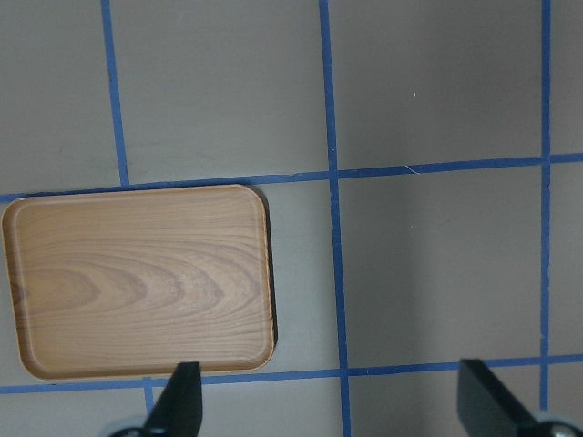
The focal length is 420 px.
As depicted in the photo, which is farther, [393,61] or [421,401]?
[421,401]

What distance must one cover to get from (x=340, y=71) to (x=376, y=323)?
299mm

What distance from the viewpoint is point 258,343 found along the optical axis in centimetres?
51.4

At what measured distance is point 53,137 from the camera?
0.488 metres

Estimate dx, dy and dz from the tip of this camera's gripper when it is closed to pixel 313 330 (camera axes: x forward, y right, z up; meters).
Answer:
(0.351, 0.010, -0.079)

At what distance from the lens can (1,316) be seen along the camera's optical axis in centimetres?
51.3

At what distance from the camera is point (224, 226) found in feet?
1.630

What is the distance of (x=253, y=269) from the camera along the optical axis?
0.502m

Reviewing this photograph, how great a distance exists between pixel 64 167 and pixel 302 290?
31.6cm

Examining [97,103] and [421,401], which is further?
[421,401]

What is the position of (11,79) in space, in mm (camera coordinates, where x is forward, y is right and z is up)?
(480, -326, 158)

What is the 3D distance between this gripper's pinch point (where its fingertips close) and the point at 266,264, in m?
0.341

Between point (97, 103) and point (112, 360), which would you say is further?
point (112, 360)

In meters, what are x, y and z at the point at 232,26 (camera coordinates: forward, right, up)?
(0.471, -0.070, 0.213)

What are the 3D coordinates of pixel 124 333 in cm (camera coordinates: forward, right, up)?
(51.4, -20.9, -14.2)

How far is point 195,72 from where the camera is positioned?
0.477 metres

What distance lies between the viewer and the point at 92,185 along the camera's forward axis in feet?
1.621

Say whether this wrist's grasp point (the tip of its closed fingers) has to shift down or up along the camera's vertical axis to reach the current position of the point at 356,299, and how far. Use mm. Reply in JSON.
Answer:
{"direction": "down", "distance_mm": 40}

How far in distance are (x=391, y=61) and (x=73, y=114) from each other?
0.368 m

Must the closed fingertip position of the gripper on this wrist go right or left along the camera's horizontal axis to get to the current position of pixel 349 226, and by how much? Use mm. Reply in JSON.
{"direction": "right", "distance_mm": 51}

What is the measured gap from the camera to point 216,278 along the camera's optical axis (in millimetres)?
504

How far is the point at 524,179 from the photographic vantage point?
48.5cm

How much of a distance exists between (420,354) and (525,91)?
1.080ft

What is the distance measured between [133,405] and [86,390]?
61 millimetres

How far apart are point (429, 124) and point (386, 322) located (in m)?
0.239
